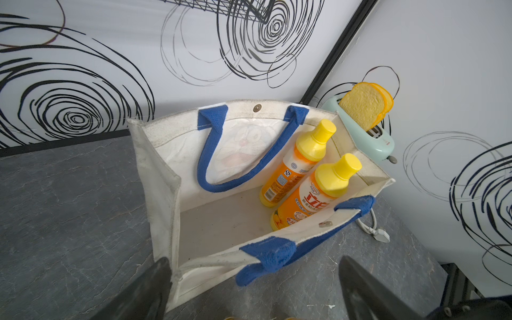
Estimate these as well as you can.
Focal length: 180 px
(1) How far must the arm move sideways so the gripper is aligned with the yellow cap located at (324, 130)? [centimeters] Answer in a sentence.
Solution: The arm's lateral step to align the jaws with the yellow cap located at (324, 130) is 10.6 cm to the right.
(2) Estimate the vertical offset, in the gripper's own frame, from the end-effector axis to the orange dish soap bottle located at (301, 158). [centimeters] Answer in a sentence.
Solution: For the arm to point straight at the orange dish soap bottle located at (301, 158), its up/down shift in the end effector's frame is 4.5 cm down.
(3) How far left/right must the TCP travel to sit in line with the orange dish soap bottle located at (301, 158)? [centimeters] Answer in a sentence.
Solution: The left/right displacement of the orange dish soap bottle located at (301, 158) relative to the tool tip is 8.1 cm to the right.
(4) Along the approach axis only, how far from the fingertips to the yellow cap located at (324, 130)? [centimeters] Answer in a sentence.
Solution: In the gripper's forward direction, the gap from the tips to the yellow cap located at (324, 130) measures 19.9 cm.
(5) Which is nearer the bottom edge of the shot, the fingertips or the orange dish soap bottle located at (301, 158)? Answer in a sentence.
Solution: The fingertips are closer to the bottom edge than the orange dish soap bottle located at (301, 158).
